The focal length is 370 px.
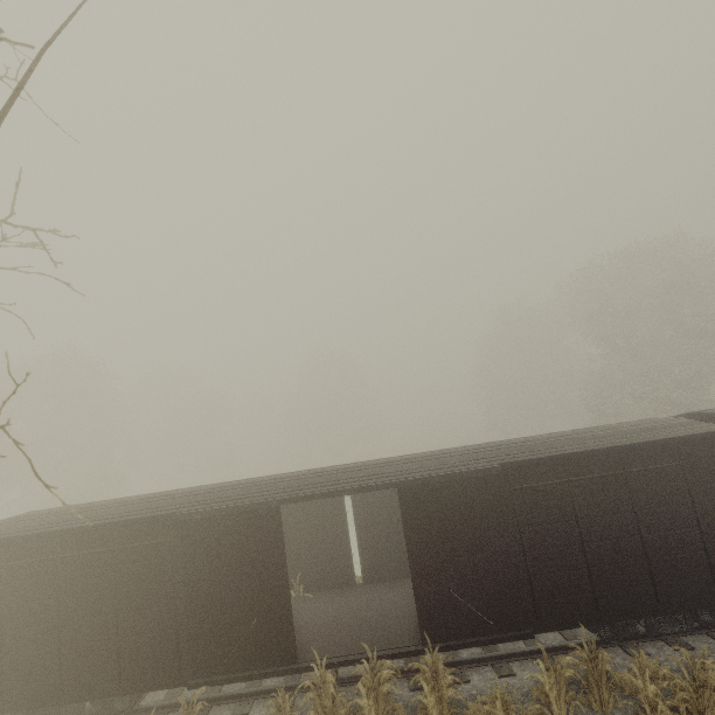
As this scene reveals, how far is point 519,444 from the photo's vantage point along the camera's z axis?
32.6 feet

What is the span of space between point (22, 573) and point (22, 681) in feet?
7.41

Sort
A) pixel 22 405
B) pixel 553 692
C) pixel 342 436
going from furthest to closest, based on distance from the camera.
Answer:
pixel 342 436, pixel 22 405, pixel 553 692

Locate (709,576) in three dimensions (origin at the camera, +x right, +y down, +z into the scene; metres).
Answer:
(7.79, 4.86, 8.40)

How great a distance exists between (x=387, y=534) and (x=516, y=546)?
4.41 metres

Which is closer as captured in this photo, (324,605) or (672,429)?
(672,429)

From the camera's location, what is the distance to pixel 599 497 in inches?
342

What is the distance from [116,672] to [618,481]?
39.7ft

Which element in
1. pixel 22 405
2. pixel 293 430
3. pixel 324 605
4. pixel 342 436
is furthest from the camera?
pixel 342 436

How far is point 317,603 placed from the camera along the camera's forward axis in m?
10.8

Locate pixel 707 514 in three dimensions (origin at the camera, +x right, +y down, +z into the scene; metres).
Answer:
(7.92, 3.58, 8.59)

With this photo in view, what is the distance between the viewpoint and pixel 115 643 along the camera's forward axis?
8.33 meters

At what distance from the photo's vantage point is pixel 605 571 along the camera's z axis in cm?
844

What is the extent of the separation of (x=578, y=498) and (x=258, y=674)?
26.6 feet

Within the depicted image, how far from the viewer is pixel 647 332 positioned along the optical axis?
30179mm

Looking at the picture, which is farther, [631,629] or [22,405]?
[22,405]

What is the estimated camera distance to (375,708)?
750cm

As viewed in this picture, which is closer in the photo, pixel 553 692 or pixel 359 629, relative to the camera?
pixel 553 692

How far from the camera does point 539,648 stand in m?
9.13

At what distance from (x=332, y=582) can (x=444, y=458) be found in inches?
222
